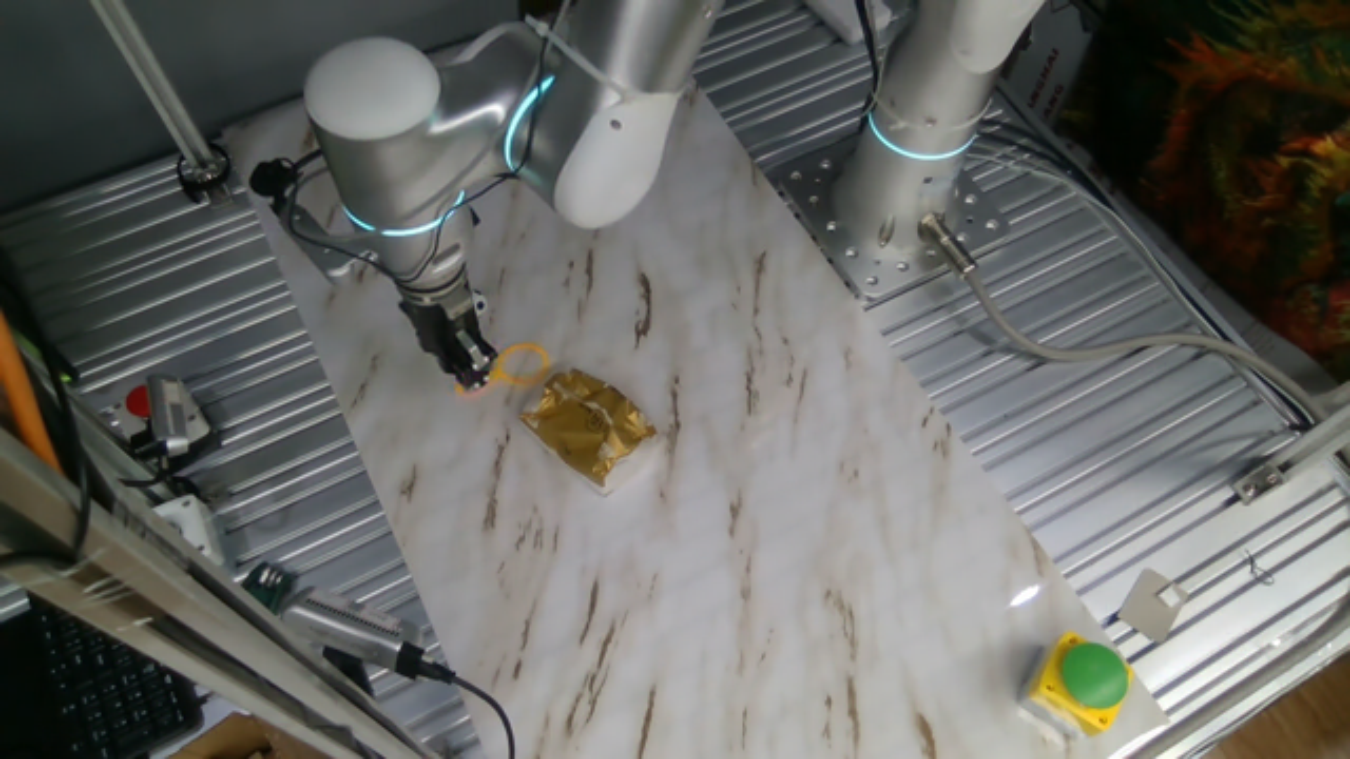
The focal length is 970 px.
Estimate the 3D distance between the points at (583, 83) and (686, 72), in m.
0.076
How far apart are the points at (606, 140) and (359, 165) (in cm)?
18.4
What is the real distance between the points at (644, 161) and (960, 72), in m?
0.413
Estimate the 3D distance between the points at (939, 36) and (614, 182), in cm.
41.6
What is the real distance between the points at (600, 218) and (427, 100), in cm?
15.3
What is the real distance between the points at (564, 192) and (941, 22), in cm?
44.3
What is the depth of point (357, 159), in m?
0.710
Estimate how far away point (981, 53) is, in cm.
95.1
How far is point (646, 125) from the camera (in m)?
0.714
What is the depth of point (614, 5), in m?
0.661
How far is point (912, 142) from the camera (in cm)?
107.0
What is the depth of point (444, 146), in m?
0.729
